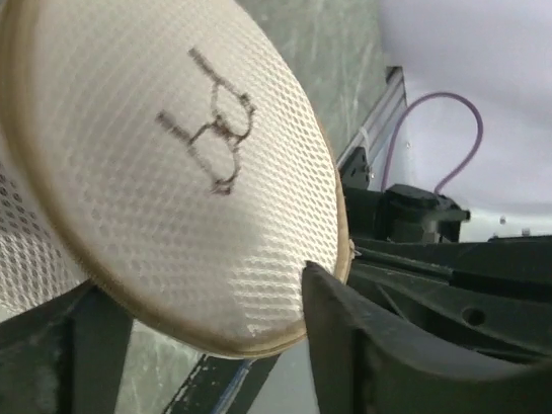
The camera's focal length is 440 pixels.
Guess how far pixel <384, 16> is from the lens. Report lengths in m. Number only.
0.667
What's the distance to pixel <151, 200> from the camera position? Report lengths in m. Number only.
0.121
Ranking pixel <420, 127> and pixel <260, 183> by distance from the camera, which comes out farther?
pixel <420, 127>
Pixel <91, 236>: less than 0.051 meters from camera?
Nope
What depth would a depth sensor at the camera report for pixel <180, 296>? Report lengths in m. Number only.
0.121
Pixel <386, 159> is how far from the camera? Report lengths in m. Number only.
0.712
